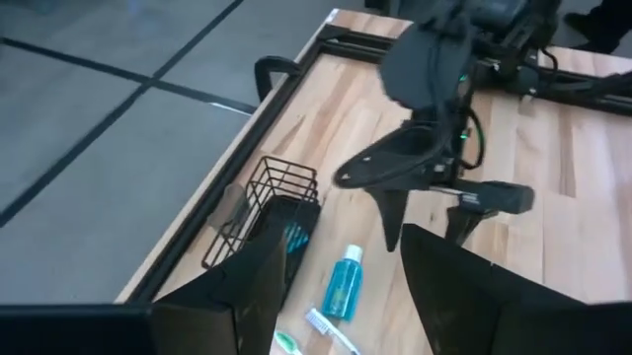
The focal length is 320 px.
Q: Test item: indicate whether the white cap is located left or right of the gripper.
1: left
2: right
A: 2
Q: End effector frame, image vertical: up or down toward the toothbrush at (321, 323)?
1: up
2: down
A: 2
Q: Which direction along the image's vertical axis must the gripper shift to point at the white cap?
1: down
2: up
A: 1
